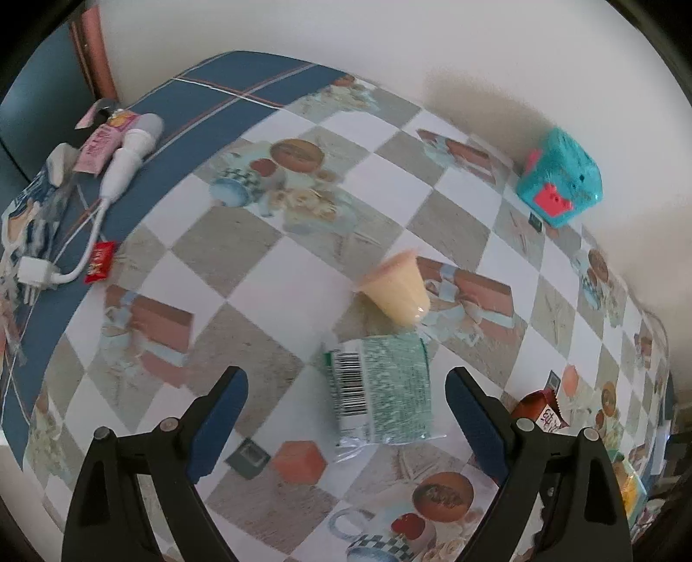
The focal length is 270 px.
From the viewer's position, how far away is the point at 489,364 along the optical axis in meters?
0.171

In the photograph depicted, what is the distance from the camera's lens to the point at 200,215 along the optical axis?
0.179m

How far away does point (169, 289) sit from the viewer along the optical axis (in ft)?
0.515

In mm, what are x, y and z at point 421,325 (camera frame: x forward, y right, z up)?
(174, 51, -19)

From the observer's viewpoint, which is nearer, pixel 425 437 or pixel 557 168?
pixel 425 437

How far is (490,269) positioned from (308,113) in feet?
0.790

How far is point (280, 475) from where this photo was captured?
0.131 metres

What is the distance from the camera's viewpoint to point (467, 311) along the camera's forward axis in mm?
183

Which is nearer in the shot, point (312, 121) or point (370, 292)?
point (370, 292)

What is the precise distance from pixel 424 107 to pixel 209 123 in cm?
26.1

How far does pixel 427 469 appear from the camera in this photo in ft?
0.467

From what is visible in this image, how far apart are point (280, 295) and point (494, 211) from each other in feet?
0.704

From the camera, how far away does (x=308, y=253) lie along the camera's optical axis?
0.180 metres

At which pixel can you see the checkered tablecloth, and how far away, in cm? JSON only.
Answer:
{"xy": [260, 281], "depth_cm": 16.9}

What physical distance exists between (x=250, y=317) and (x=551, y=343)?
0.248 metres

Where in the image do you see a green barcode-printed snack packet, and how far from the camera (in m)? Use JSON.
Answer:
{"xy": [383, 389], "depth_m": 0.132}

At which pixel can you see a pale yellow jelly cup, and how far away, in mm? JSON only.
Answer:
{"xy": [398, 290], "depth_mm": 144}

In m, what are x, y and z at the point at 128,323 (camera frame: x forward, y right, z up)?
(0.144, -0.156, -0.019)

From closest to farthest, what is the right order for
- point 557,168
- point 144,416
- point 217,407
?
point 217,407 → point 144,416 → point 557,168

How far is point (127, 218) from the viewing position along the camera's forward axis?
169mm
